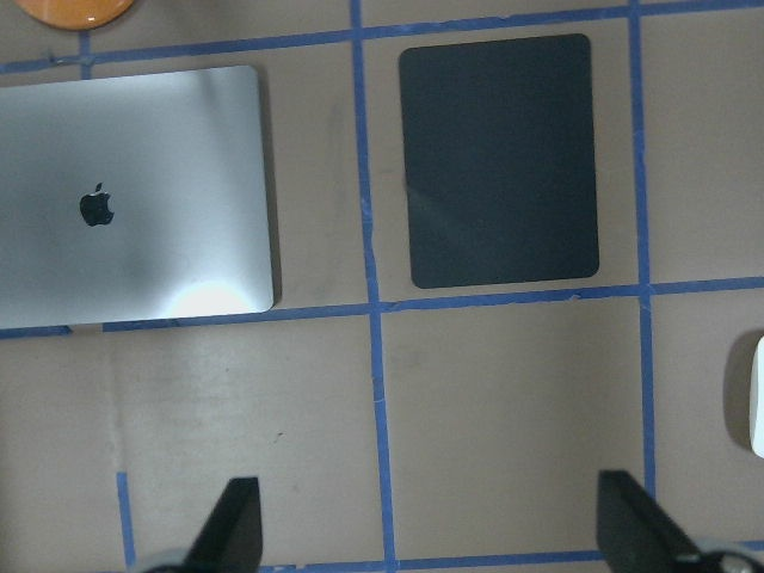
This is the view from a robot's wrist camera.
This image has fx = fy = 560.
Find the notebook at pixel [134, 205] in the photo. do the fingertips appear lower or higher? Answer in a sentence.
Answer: The fingertips are lower in the photo.
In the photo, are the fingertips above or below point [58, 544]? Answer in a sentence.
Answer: The fingertips appear above point [58, 544] in the photo.
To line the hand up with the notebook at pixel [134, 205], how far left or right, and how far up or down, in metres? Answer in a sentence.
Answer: Pointing the fingers straight at the notebook at pixel [134, 205] calls for a shift of 0.236 m left and 0.092 m up.
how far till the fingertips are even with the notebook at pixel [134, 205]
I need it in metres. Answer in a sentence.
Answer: The forward offset of the notebook at pixel [134, 205] from the gripper's fingertips along the gripper's axis is 0.345 m.
